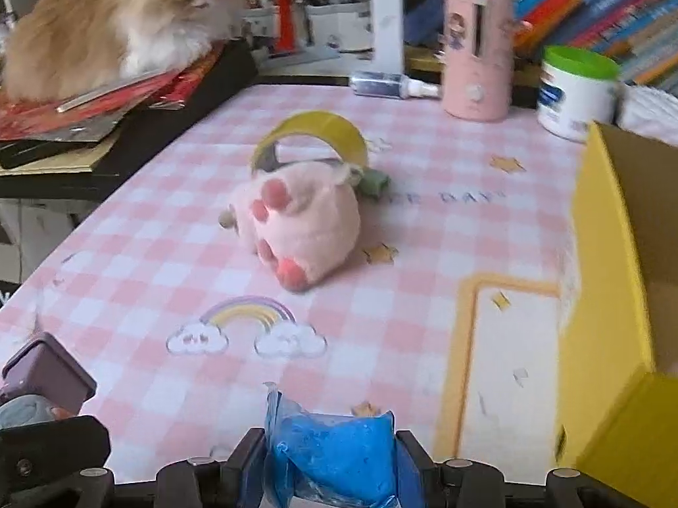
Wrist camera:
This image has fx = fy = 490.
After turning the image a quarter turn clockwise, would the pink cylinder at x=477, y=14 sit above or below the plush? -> Below.
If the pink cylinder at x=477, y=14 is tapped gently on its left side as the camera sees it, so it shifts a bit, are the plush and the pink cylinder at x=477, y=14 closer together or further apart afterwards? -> Further apart.
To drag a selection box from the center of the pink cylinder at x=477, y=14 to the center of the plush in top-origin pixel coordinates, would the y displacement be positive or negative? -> Positive.
